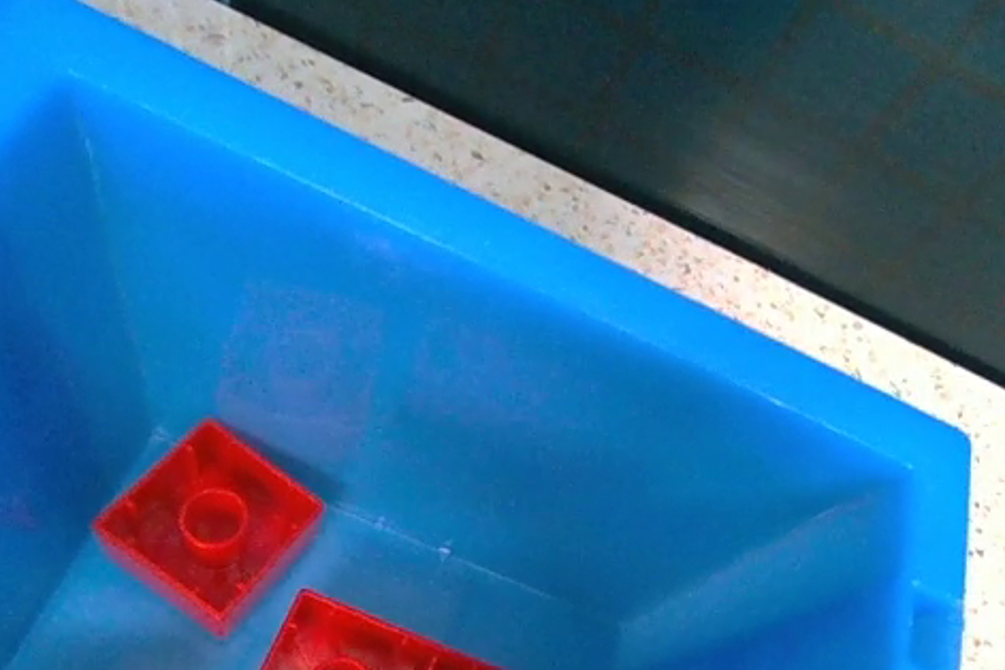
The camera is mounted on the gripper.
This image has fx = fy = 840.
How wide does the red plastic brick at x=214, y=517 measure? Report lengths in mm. Around 33 mm, I'd say.
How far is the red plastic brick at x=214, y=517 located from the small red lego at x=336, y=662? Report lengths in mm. Just about 41 mm.
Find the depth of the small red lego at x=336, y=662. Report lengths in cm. About 16.8 cm from the camera.
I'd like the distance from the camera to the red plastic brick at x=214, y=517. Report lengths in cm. Depth: 17.6 cm.
